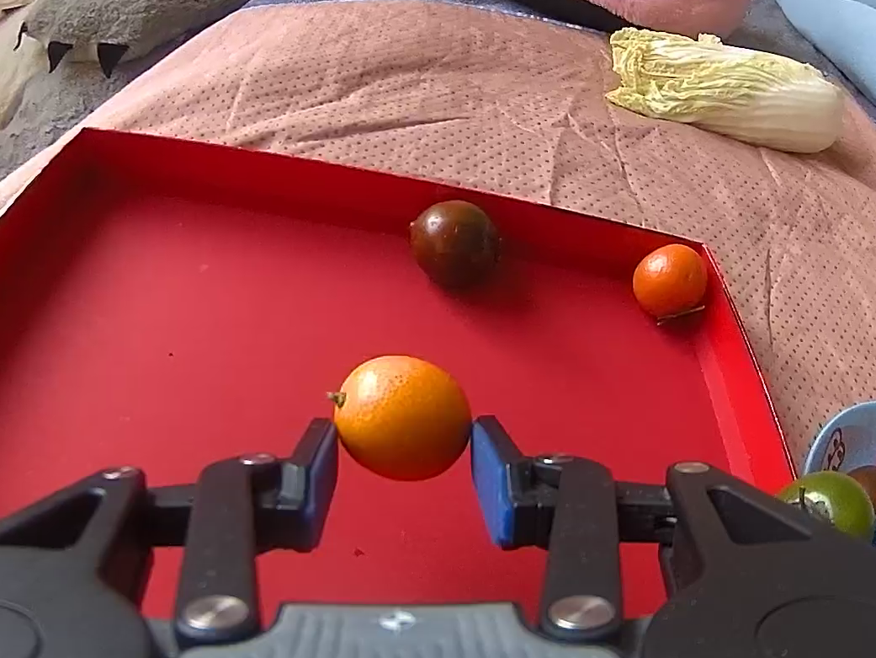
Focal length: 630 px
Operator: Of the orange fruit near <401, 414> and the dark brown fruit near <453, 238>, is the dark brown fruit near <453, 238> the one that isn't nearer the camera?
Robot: yes
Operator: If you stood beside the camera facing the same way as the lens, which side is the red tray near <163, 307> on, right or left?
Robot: left
